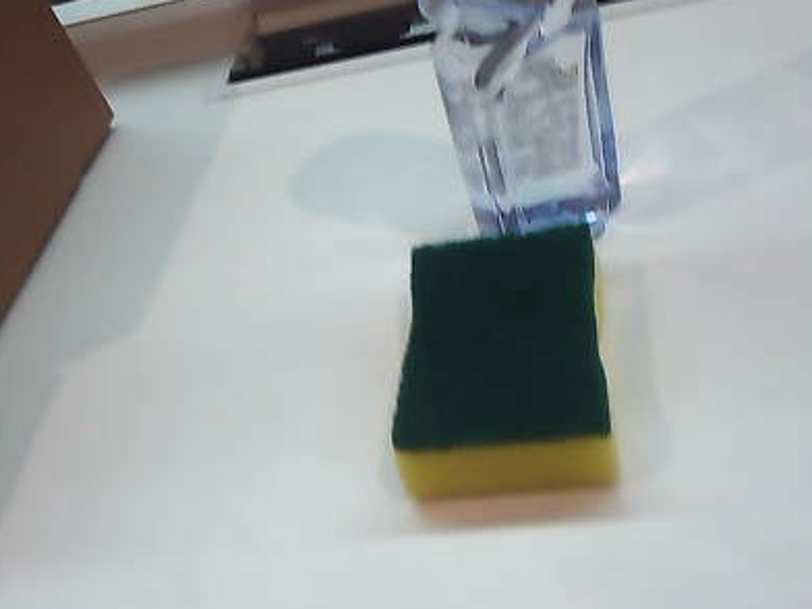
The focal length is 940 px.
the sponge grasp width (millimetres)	66
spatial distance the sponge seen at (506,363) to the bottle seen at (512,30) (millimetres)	114
